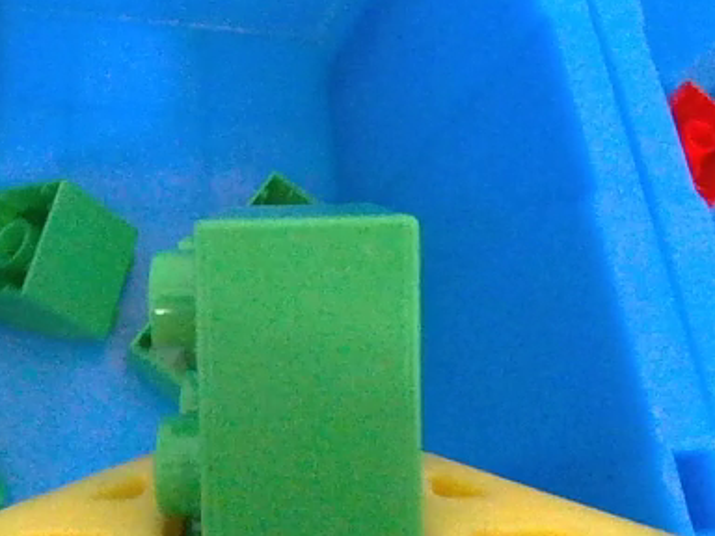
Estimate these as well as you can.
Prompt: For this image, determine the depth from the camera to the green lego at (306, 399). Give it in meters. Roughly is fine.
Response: 0.07 m

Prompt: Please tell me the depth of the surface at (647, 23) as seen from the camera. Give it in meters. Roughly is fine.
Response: 0.26 m

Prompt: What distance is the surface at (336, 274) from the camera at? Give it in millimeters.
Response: 64 mm

